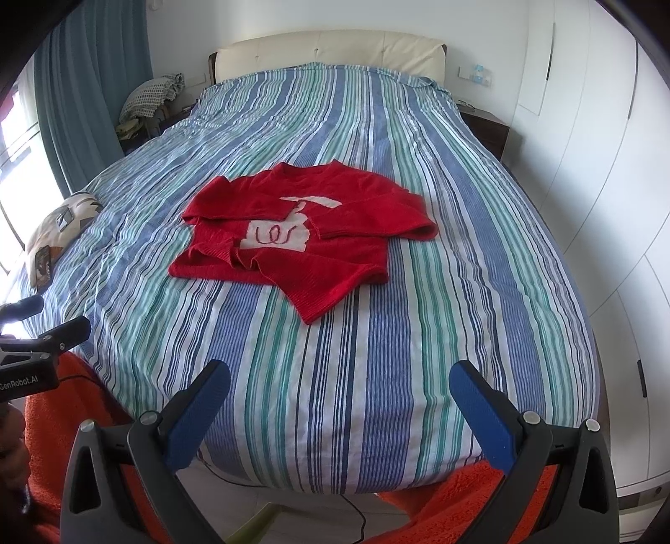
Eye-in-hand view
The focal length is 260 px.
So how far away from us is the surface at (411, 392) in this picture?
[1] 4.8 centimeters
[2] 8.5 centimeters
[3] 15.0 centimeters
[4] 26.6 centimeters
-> [4] 26.6 centimeters
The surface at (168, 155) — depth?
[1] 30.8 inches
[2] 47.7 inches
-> [1] 30.8 inches
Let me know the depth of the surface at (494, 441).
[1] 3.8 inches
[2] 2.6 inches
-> [2] 2.6 inches
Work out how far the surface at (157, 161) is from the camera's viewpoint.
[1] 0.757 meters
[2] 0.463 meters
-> [1] 0.757 meters
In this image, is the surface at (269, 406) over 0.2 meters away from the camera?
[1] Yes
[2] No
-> [1] Yes
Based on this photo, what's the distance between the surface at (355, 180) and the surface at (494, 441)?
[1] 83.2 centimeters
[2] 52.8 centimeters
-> [2] 52.8 centimeters
